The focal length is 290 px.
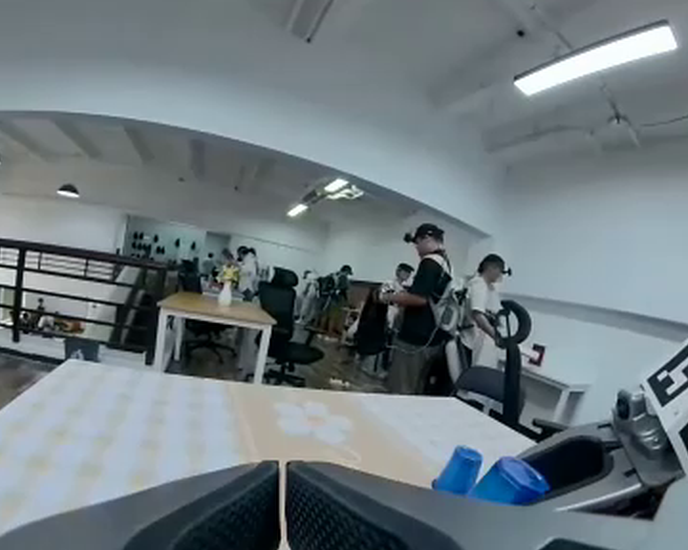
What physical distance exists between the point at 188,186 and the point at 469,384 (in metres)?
4.547

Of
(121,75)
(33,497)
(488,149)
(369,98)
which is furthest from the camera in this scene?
(488,149)

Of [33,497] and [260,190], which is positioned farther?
[260,190]

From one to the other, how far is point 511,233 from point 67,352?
4452 mm

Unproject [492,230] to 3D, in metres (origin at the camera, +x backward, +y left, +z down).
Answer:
(-3.395, -1.743, -0.552)

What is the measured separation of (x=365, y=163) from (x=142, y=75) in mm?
2043

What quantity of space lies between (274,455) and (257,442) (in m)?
0.042

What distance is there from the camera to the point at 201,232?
4.226 meters

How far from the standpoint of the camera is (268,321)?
182.3cm

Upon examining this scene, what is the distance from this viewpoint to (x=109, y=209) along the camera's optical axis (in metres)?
3.593

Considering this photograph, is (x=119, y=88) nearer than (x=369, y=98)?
Yes

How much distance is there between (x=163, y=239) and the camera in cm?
397.5

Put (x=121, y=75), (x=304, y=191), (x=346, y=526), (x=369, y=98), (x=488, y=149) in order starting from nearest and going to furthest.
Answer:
(x=346, y=526) < (x=121, y=75) < (x=369, y=98) < (x=488, y=149) < (x=304, y=191)

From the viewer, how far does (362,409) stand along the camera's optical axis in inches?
26.78

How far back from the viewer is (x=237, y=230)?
14.728ft

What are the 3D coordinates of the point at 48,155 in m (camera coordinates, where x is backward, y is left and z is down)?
(-3.075, 4.535, -2.214)

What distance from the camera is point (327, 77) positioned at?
8.131 ft

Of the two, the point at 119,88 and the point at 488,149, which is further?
the point at 488,149

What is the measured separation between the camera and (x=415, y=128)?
2915 mm

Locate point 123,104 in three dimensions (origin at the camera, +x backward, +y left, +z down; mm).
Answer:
(-1740, 1629, -1449)

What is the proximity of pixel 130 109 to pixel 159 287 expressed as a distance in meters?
1.476

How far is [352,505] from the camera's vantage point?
6.5 centimetres

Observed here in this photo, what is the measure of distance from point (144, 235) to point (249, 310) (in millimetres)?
3110
